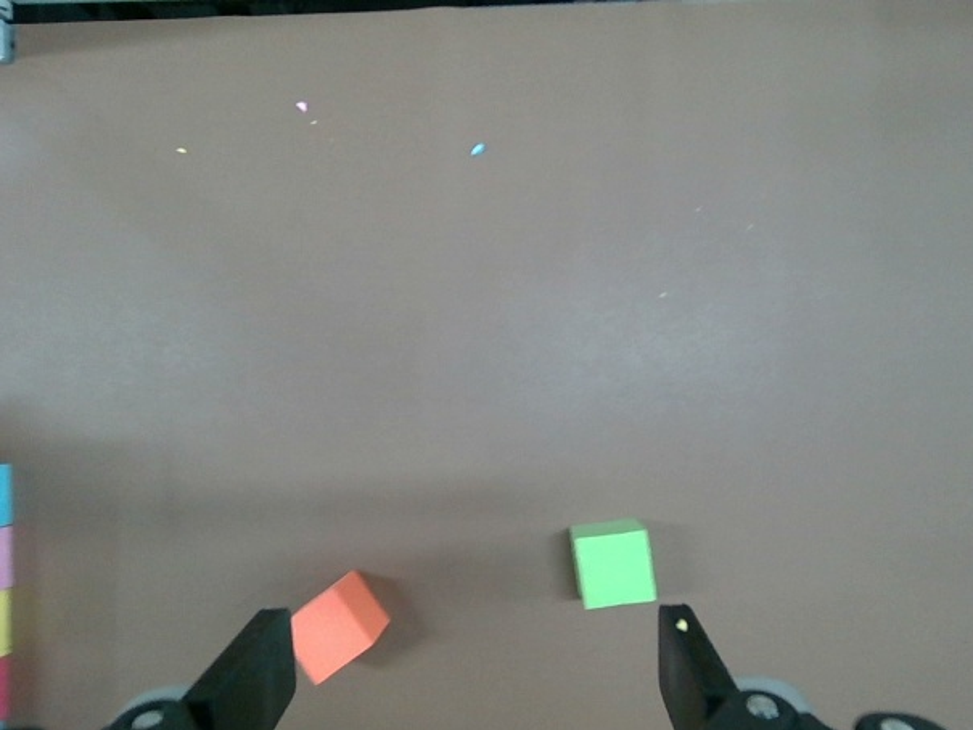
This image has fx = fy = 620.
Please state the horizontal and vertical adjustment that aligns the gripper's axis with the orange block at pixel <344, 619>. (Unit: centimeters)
The alignment correction needed for the orange block at pixel <344, 619> in the gripper's own frame is 13.3 cm to the left and 17.7 cm down.
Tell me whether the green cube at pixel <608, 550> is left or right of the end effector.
My answer: right.
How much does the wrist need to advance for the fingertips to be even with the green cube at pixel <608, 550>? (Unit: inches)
About 13.5 in.
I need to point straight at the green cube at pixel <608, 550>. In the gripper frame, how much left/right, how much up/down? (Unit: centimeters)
The alignment correction needed for the green cube at pixel <608, 550> in the end effector's frame is 8.9 cm to the right and 11.5 cm down.
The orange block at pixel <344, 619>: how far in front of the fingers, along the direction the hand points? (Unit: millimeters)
The orange block at pixel <344, 619> is 345 mm ahead.
